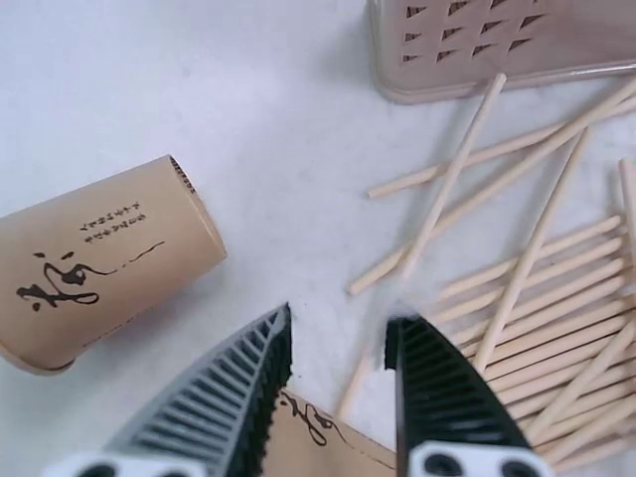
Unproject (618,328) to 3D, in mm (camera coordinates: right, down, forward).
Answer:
(131, 40, 191)

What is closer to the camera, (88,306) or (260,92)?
(88,306)

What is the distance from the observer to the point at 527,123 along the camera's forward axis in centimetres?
21.1

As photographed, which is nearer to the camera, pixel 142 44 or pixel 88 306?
pixel 88 306

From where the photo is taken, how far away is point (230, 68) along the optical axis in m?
0.230

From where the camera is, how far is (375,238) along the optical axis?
0.686 feet

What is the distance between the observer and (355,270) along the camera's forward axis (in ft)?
0.681

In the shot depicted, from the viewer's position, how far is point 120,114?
0.231 meters

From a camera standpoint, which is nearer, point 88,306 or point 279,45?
point 88,306

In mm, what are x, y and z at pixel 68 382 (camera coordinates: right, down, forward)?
(-111, 69, 211)

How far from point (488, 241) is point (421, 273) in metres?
0.033

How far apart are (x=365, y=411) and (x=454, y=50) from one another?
158 mm

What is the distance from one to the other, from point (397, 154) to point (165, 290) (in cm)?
12.1

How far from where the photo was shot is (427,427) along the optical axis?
88mm

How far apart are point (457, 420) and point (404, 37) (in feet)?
0.479

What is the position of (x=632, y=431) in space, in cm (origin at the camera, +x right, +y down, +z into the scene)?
(13.5, 8.2, 18.6)

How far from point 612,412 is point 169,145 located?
23.1cm

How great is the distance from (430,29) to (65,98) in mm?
184

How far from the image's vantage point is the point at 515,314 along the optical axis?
194 millimetres

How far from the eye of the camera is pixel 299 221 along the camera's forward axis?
0.214 m

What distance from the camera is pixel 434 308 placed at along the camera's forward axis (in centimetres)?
19.9
